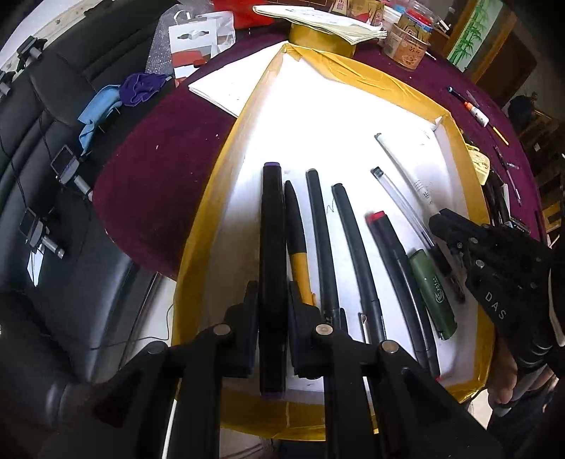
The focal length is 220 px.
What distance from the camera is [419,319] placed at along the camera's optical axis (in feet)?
0.387

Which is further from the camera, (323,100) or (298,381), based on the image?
(323,100)

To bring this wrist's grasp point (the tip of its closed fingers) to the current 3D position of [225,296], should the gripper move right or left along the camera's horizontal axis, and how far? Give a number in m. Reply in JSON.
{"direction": "left", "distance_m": 0.027}

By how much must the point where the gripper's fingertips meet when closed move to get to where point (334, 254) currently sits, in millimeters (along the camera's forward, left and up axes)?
(7, -41, 20)

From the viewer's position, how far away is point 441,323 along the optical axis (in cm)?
11.8

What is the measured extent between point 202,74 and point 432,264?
0.305 metres

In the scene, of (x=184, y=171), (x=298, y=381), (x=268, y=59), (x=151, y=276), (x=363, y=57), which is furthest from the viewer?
(x=151, y=276)

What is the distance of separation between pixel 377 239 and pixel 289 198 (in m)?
0.068

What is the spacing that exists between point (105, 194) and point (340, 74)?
27.5 centimetres

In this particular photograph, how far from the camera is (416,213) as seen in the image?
0.157 meters

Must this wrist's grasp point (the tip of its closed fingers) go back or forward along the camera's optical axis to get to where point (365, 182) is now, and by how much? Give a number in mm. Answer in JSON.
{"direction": "forward", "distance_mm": 30}

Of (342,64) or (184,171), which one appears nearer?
(184,171)

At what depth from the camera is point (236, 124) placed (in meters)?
0.118

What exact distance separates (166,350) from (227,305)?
0.183ft

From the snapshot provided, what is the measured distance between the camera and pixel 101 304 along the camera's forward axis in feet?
1.389

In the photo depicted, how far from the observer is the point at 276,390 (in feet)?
0.294

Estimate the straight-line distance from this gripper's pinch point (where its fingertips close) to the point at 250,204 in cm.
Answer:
5.6

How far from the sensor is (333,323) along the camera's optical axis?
11.9 centimetres

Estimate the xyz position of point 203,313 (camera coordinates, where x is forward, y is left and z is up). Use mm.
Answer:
(117, 40, -48)

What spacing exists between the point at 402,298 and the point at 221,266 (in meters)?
0.122

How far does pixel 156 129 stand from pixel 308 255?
0.176 metres

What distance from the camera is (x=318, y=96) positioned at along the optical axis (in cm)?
18.9

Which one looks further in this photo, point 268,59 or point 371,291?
point 268,59

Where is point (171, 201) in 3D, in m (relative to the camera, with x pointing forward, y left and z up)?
(0.148, 0.075, 0.023)

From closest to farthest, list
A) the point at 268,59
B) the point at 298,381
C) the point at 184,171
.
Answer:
1. the point at 298,381
2. the point at 184,171
3. the point at 268,59

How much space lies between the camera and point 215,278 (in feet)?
0.411

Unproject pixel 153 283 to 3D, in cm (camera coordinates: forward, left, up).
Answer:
(63.4, 39.2, -17.1)
